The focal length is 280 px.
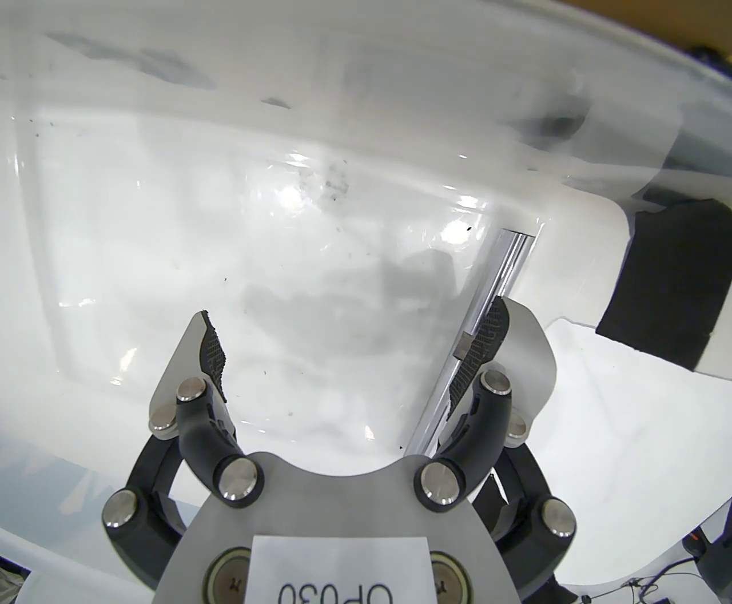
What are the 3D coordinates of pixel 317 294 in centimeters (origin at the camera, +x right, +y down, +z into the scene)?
(-1.8, -0.1, 14.8)

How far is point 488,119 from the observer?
109 mm

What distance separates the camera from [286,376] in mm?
172

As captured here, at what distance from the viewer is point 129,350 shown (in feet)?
0.575

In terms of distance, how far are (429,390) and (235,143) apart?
0.546ft

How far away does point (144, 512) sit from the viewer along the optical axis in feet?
0.204

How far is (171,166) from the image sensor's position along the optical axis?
0.422ft

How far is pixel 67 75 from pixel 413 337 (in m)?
0.211

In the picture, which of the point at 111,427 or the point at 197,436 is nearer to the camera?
the point at 197,436

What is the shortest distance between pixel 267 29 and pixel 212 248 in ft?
0.324

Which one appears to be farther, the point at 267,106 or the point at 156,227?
the point at 156,227

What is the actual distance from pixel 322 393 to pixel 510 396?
122 millimetres

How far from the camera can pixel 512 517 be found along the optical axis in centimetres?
6.9

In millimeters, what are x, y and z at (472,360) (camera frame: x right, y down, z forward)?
(43, 23, 97)

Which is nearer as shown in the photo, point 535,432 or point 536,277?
point 536,277

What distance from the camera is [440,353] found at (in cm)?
15.7

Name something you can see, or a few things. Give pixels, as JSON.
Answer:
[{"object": "clear plastic tray", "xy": [172, 241]}, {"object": "metal strip", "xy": [482, 306]}]

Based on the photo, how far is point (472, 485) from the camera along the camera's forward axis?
0.061 meters
